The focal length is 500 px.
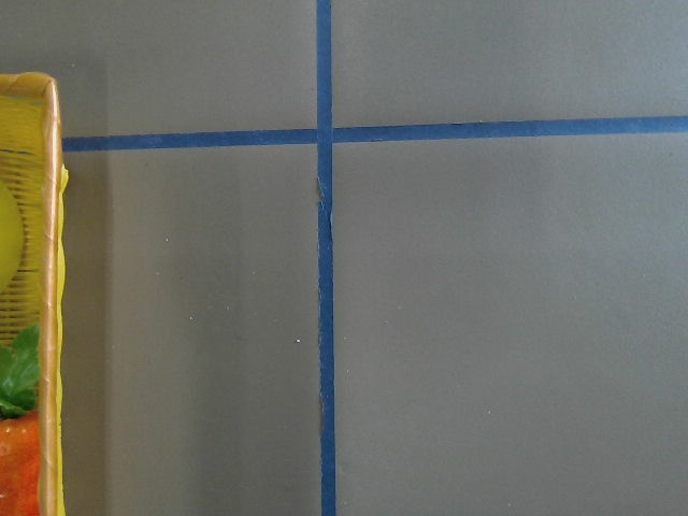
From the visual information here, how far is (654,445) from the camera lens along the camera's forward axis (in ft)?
1.073

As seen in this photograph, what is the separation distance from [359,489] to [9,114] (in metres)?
0.336

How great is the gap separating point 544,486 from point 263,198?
273 millimetres

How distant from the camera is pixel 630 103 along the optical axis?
0.325 meters

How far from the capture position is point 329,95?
13.46 inches

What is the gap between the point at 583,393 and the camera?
0.331 meters

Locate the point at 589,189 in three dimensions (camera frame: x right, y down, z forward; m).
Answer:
(0.161, -0.044, 0.328)

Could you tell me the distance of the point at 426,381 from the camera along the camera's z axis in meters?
0.339

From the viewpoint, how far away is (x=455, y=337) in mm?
337

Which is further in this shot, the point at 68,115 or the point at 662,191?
the point at 68,115

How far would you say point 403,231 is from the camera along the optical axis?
1.112 feet

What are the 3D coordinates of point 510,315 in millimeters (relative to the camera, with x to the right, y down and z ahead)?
(111, 40, 334)

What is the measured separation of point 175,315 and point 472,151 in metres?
0.234

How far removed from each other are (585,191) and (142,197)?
30.3 centimetres

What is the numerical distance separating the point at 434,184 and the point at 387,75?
8.1 centimetres

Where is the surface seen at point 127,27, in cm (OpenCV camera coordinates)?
(-15.5, -16.3, 35.2)

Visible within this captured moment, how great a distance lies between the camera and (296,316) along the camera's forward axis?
345 mm

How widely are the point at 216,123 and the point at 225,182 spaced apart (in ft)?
0.137

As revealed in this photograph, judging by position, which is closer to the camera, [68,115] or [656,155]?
[656,155]

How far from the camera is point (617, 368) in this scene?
1.078 ft
